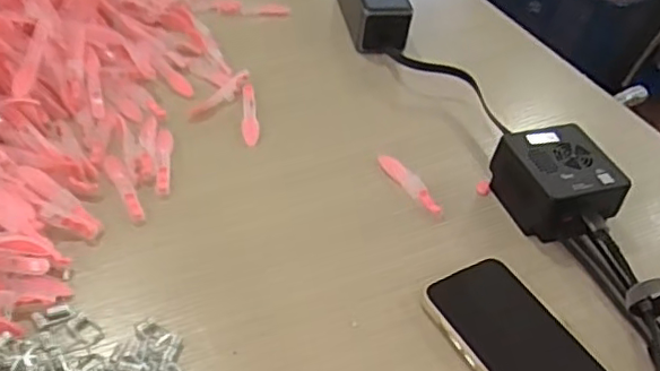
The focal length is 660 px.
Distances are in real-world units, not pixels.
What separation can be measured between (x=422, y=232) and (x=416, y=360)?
0.365 ft

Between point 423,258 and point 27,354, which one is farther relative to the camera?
point 423,258

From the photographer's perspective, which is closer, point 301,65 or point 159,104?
point 159,104

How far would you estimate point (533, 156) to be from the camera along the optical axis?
50.9 cm

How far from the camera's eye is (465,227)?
511 millimetres

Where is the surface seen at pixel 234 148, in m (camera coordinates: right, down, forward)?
(-0.080, -0.031, 0.552)

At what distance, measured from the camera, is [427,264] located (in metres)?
0.480

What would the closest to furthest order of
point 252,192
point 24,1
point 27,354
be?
point 27,354
point 252,192
point 24,1

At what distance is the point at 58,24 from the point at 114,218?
0.212m

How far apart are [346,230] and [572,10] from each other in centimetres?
136.3

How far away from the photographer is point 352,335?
1.421ft

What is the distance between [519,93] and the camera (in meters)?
0.753

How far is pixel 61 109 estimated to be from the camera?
0.547 m

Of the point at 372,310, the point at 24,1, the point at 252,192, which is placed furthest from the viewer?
the point at 24,1

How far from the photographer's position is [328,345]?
1.401 feet

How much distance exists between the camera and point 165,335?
1.349 feet

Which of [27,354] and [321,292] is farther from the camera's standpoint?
[321,292]

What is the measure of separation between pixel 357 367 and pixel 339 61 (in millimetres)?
355

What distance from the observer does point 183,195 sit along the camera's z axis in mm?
510

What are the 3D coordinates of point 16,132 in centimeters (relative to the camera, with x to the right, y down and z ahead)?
(-24.8, -4.2, 51.4)

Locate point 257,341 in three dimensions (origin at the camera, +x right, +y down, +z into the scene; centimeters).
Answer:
(-4.7, 10.0, 42.4)

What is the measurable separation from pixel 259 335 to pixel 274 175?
0.496 feet

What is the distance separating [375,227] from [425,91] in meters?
0.192
